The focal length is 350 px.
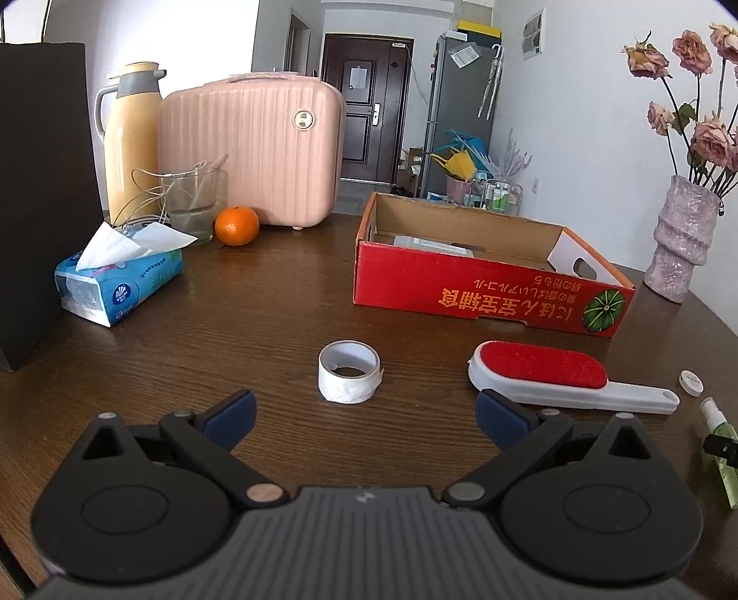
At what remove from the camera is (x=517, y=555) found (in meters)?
0.041

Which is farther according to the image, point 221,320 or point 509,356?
point 221,320

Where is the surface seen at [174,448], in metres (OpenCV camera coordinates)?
(-0.052, 0.038, 0.077)

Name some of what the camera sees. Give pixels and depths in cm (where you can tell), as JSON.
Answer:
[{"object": "bottle", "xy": [728, 478]}, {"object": "yellow thermos", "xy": [132, 139], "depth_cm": 44.3}, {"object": "white tape roll", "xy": [349, 372]}, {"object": "black bag", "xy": [42, 194]}, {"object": "box", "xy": [485, 277], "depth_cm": 32.1}, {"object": "glass", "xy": [194, 203]}]

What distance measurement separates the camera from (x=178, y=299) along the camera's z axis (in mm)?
330

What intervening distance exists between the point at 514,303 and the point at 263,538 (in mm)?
336

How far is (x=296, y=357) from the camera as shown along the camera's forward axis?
27.7 centimetres

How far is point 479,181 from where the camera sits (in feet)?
6.856

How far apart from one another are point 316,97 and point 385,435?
42.8 centimetres

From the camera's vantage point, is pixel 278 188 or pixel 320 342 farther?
pixel 278 188

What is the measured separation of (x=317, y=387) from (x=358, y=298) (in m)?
0.124

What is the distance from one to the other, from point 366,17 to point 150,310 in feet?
15.906

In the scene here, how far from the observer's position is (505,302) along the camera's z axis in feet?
1.098

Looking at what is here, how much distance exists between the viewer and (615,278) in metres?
0.349

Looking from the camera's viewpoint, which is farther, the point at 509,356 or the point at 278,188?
the point at 278,188

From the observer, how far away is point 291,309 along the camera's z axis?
337 mm

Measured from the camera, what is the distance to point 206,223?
45.0 centimetres

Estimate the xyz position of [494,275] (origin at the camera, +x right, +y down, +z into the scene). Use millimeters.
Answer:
(123, -31, 319)
